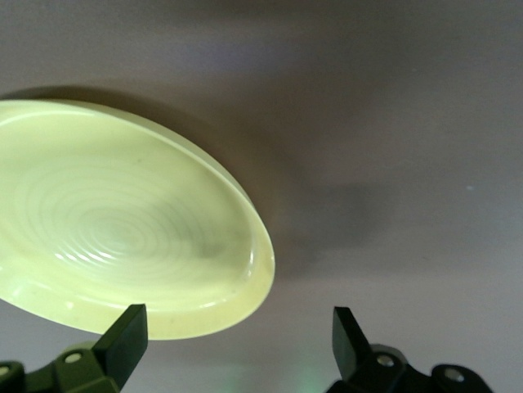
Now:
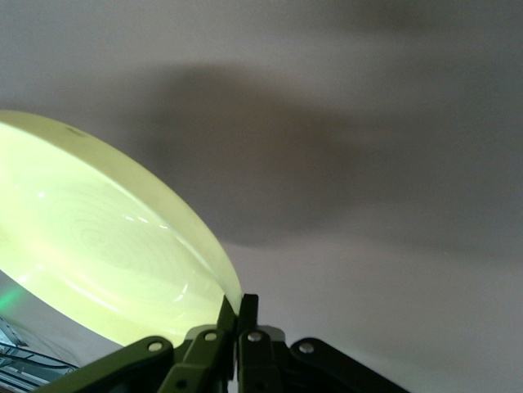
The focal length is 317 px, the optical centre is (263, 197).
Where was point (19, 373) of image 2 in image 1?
out of view
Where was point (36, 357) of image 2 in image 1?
out of view
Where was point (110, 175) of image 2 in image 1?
moved
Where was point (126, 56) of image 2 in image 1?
out of view
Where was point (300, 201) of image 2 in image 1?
out of view
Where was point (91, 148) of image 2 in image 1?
moved
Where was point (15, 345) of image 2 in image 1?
out of view
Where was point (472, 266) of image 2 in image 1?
[206, 258]
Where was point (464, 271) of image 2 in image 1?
[202, 265]
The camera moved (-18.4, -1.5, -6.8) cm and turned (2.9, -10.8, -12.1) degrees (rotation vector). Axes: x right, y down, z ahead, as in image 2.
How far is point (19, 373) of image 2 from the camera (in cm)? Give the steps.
In image 1: out of view, so can't triangulate
Depth by eye ~ 93.4 cm
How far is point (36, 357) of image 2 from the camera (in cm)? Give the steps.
In image 1: out of view, so can't triangulate
Depth by eye ~ 90.0 cm
